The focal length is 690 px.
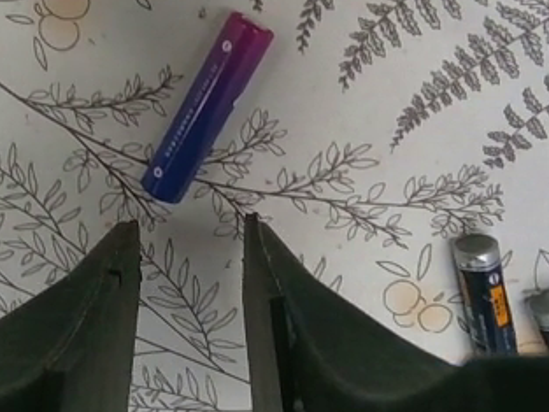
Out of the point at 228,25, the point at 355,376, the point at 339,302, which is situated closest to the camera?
the point at 355,376

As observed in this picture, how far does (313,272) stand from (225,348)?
0.099ft

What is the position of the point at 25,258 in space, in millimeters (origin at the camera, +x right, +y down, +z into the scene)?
(-60, 13, 162)

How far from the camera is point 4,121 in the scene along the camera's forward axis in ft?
0.484

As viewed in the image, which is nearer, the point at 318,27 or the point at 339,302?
the point at 339,302

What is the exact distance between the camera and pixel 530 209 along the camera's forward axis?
166 mm

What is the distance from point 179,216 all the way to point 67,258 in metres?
0.029

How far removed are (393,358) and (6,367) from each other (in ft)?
0.141

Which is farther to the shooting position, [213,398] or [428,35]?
[213,398]

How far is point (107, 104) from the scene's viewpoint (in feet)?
0.485

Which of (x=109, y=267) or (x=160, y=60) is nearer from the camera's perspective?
(x=109, y=267)

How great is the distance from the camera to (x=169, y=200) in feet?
0.506

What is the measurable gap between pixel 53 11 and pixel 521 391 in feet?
0.421

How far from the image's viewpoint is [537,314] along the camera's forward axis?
0.170 meters

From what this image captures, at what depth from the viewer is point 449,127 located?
0.512 feet

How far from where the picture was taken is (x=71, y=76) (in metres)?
0.144

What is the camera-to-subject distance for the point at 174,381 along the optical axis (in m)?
0.180

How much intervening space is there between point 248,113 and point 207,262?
3.8 cm

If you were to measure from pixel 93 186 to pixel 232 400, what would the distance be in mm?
68

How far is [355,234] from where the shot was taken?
166 millimetres

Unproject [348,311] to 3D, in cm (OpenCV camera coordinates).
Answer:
(1.0, 1.5, 10.0)

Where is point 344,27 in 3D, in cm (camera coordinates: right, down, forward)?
(1.5, -3.8, 14.5)

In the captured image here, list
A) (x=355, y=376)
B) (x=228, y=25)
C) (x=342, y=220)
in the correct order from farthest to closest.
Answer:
(x=342, y=220) > (x=228, y=25) > (x=355, y=376)
